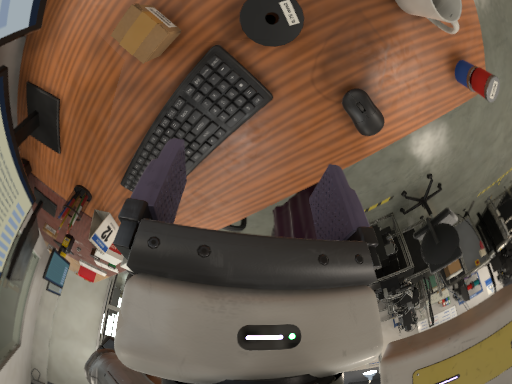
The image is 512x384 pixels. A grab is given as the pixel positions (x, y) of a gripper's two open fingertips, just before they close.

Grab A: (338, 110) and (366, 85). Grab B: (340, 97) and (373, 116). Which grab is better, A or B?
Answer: A

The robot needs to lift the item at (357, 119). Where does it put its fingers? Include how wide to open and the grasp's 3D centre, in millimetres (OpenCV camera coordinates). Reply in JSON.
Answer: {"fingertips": [[345, 122], [376, 99]], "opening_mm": 80, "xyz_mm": [201, -154, 311]}

